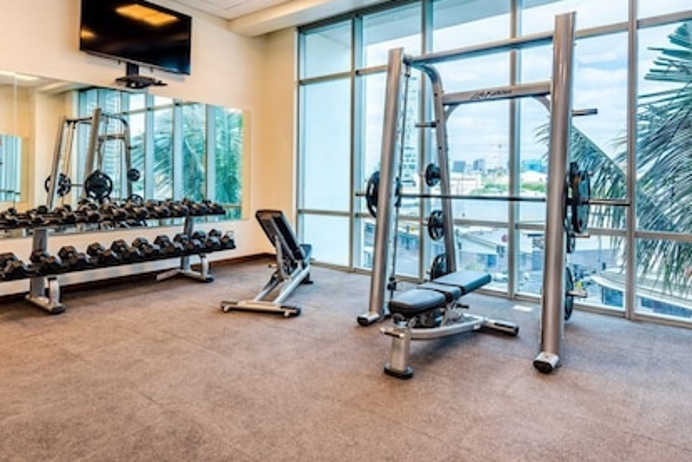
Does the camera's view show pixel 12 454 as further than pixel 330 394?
No

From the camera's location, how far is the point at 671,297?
4054 mm

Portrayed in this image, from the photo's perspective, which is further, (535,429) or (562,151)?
(562,151)

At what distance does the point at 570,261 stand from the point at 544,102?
1.64 m

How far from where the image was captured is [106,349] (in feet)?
11.5

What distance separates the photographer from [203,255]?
5.62m

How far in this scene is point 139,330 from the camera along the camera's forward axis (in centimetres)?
391

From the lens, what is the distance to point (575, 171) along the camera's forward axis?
3170 millimetres

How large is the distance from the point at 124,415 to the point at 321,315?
2024mm

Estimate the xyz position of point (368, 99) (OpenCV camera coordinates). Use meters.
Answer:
(0.31, -1.79, 5.98)

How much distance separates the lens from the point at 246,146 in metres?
6.93

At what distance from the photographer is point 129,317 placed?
14.1ft

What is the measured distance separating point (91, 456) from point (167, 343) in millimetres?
1439

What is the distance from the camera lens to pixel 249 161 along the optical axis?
6.99 meters

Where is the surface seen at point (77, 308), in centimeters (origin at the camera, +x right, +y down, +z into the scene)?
(-253, 70, 453)

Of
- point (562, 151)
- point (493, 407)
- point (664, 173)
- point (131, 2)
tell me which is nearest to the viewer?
point (493, 407)

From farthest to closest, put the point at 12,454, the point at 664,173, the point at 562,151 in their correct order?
the point at 664,173 > the point at 562,151 > the point at 12,454

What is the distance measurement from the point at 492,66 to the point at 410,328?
10.5 ft

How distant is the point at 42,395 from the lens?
2.77 m

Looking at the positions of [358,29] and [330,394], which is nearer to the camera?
[330,394]

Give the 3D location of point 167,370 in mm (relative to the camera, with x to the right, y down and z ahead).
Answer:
(-1143, 879, 3116)

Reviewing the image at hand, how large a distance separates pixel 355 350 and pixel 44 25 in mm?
4581

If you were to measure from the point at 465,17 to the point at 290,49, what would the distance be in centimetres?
271
